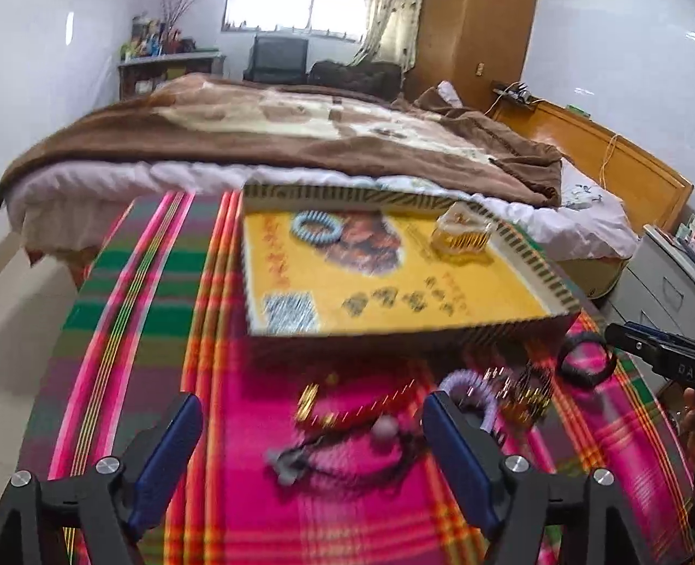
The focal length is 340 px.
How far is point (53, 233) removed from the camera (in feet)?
1.504

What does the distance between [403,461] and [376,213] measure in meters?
0.305

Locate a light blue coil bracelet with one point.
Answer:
[318,226]

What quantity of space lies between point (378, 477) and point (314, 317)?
126 mm

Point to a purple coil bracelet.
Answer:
(474, 392)

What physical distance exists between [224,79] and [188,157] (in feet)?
4.203

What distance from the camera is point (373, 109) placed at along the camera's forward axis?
5.179 ft

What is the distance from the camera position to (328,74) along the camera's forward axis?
207.6 centimetres

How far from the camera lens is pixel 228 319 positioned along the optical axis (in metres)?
0.234

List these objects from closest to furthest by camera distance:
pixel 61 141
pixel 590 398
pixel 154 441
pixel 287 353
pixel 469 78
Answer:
pixel 154 441, pixel 287 353, pixel 590 398, pixel 61 141, pixel 469 78

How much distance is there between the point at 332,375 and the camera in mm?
213

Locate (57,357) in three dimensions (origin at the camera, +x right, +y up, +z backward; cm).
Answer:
(-20.1, -4.9, -16.5)

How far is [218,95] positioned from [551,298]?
1.114 metres

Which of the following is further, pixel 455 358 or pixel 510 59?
pixel 510 59

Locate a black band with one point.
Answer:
(586,359)

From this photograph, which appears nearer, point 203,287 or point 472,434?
point 472,434

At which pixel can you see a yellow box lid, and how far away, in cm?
(482, 299), 31.3 cm

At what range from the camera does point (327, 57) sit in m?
2.241

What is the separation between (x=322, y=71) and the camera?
6.826ft

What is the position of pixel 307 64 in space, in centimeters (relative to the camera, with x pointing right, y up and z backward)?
(-26.5, 170.9, -221.5)

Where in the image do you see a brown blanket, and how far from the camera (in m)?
(263, 140), 0.726 m

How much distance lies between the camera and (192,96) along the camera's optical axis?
33.88 inches

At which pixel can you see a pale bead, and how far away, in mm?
(384, 428), 181 mm
